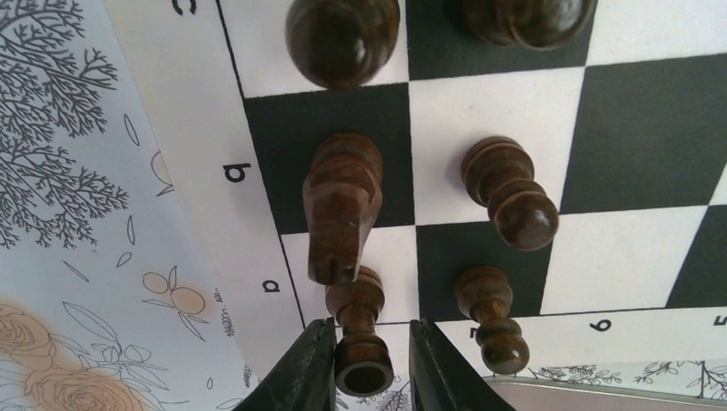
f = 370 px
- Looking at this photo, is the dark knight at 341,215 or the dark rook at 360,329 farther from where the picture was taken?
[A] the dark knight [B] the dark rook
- B
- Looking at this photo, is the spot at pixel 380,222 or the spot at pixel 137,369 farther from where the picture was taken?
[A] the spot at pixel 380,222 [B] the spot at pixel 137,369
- B
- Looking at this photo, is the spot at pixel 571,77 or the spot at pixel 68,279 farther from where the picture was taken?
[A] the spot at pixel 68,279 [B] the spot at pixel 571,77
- A
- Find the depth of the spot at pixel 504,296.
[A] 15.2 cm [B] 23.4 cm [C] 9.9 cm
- C
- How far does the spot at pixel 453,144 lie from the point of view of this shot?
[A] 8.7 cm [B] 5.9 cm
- A
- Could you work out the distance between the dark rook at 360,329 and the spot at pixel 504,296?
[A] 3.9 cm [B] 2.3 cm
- A
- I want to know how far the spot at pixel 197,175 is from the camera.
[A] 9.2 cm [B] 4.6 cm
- A
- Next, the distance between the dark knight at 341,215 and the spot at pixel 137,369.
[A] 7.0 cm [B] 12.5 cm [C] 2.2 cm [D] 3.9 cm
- B
